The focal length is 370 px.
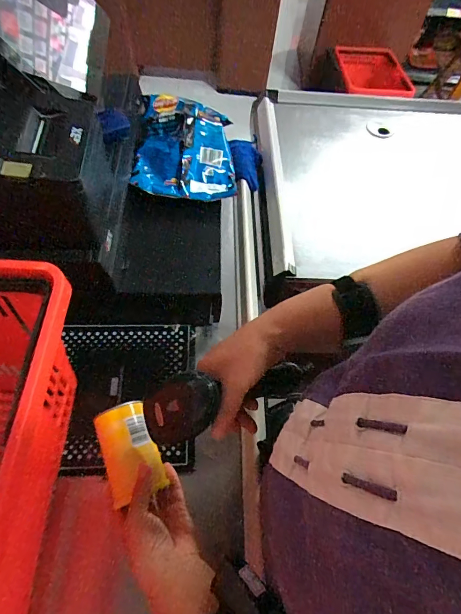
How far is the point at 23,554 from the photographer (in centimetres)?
45.3

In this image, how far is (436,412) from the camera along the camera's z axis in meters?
0.176

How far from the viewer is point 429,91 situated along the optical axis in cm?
201.2

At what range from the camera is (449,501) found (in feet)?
0.493

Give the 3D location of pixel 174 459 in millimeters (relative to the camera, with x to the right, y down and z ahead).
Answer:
(-79, 214, 526)

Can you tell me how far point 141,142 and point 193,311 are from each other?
29.8cm

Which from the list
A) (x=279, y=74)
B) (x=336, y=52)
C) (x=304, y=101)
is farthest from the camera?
(x=279, y=74)

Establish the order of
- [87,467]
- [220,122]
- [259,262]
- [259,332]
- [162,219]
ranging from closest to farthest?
[259,332]
[87,467]
[162,219]
[220,122]
[259,262]

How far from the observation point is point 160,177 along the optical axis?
0.601 meters

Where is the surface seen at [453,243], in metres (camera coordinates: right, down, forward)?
(0.216, -0.062, 0.367)

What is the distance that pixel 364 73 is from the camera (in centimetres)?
203.3

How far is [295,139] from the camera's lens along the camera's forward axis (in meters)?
1.022

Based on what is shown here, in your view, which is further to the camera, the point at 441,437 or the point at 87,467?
the point at 87,467

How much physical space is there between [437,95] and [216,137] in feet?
6.636

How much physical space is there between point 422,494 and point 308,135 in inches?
40.33

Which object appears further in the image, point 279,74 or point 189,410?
point 279,74

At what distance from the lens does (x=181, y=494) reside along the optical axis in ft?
1.517

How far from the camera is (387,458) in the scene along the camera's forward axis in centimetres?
18.4

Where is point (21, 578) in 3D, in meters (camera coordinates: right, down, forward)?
(-0.248, 0.322, 0.442)

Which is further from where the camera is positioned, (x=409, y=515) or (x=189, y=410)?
(x=189, y=410)

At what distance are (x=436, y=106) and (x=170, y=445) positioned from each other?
102.1 cm

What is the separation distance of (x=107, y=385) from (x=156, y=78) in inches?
88.97

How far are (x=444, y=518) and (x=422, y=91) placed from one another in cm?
240.1
